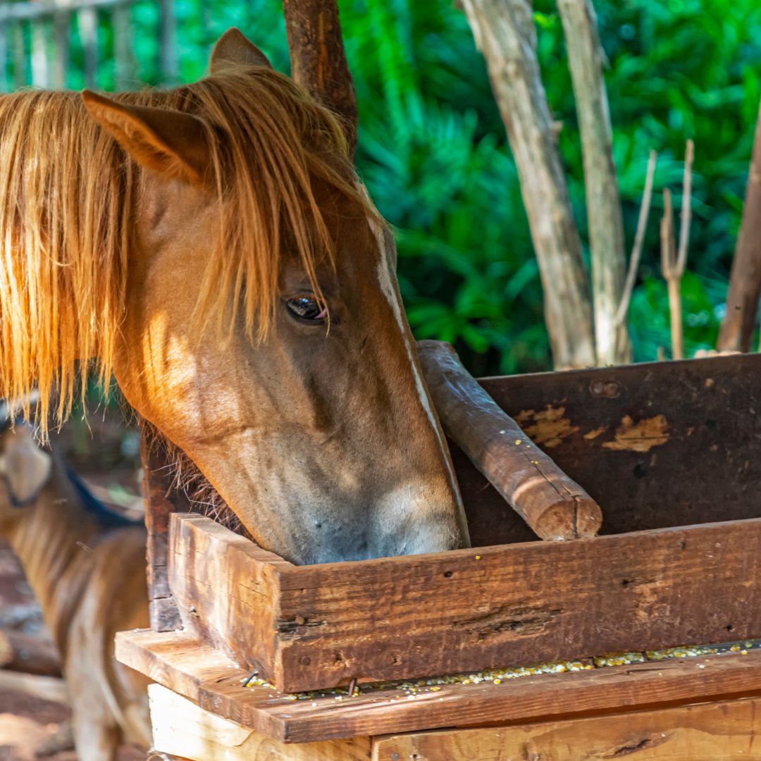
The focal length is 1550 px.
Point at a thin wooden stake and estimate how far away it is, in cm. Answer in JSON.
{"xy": [637, 240], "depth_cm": 301.5}
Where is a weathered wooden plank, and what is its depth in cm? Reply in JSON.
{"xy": [226, 588], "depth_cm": 157.4}
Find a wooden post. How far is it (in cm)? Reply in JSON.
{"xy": [160, 533], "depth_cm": 182.2}
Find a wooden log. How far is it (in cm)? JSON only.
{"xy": [506, 450], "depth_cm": 181.8}
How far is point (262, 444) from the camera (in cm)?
174.9
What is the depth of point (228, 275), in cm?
172.7
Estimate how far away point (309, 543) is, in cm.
172.6
